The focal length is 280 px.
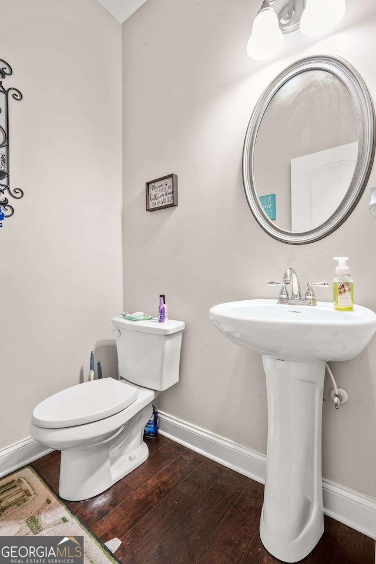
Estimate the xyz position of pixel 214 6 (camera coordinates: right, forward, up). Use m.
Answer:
(0.13, 1.43, 1.40)

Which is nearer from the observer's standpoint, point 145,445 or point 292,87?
point 292,87

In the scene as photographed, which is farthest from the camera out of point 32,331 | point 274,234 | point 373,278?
point 32,331

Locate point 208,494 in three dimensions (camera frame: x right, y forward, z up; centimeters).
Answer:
(9, 122, -92)

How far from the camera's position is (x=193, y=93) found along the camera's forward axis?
1525mm

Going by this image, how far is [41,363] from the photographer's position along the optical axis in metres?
1.50

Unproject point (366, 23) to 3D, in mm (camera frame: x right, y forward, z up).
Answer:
(648, 1023, 938)

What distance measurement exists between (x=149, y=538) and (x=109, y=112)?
223cm

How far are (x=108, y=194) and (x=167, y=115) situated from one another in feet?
1.96

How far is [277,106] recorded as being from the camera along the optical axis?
4.05ft

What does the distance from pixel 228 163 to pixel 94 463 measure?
59.1 inches

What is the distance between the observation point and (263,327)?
30.5 inches

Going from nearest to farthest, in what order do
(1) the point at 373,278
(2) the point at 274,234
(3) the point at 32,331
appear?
(1) the point at 373,278, (2) the point at 274,234, (3) the point at 32,331

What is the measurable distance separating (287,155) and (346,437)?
117cm

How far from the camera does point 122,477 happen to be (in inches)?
52.0

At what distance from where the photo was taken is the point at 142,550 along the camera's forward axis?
3.21 ft

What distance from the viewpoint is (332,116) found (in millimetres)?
1106

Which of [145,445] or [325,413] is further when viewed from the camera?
[145,445]

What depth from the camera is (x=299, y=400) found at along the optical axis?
95 cm

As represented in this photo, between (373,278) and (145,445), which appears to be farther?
(145,445)

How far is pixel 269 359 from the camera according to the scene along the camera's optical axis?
3.25 ft

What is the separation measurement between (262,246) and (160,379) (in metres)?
0.84

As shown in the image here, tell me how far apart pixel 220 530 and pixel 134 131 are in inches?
83.6
